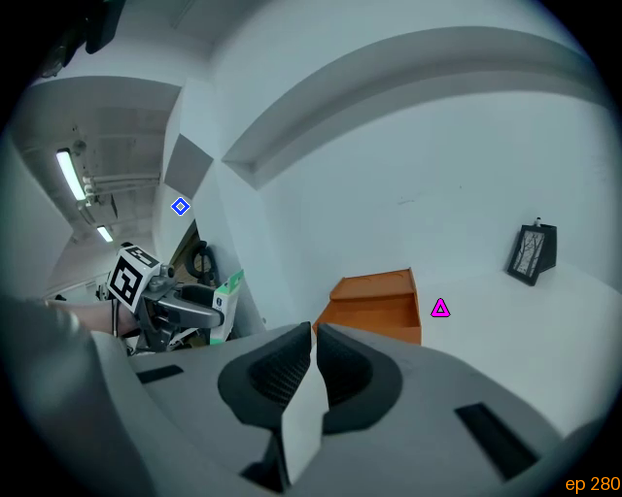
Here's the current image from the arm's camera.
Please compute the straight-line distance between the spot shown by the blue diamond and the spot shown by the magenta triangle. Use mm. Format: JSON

{"answer_mm": 2004}

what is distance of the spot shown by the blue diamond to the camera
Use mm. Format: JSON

{"answer_mm": 1117}

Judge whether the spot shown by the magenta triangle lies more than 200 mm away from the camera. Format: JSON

{"answer": true}

